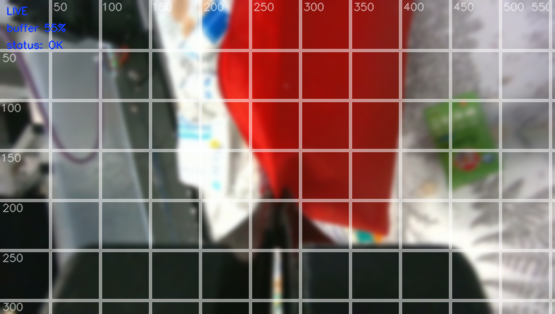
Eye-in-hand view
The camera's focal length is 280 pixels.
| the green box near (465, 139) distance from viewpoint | 20.5 cm |
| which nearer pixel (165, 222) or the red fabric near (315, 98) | the red fabric near (315, 98) |
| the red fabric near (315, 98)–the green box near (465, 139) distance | 13.7 cm |
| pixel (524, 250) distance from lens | 19.6 cm |
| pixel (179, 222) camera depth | 41.6 cm |
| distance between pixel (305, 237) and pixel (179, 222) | 37.5 cm |
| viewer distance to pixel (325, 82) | 14.1 cm |
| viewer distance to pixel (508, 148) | 19.7 cm |
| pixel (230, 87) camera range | 12.1 cm |
